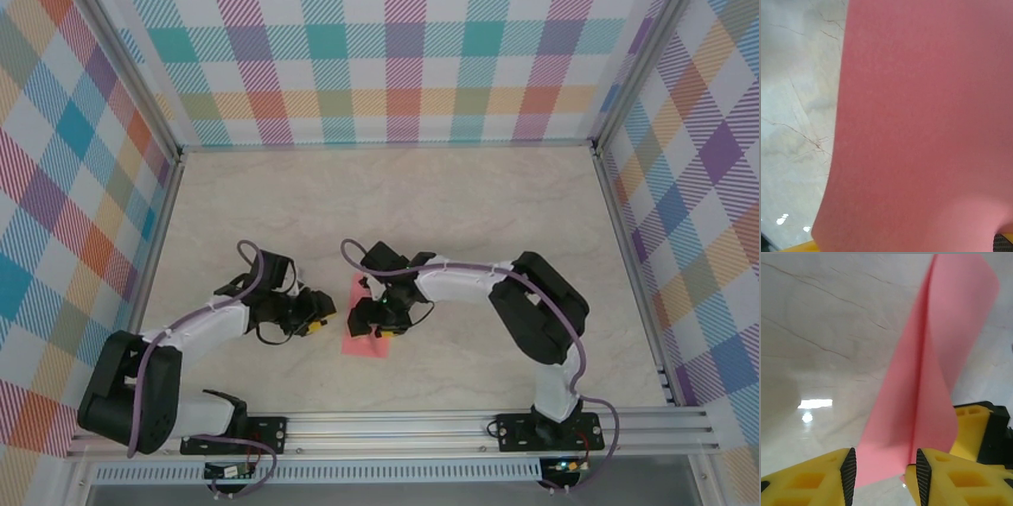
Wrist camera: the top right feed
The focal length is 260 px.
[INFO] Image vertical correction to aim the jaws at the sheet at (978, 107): Up.
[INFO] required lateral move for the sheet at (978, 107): Right.
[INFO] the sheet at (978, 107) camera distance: 7.4cm.
